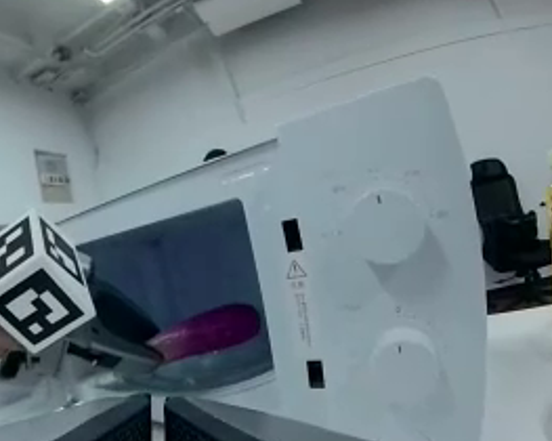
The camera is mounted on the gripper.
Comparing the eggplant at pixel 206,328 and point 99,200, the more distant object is point 99,200.
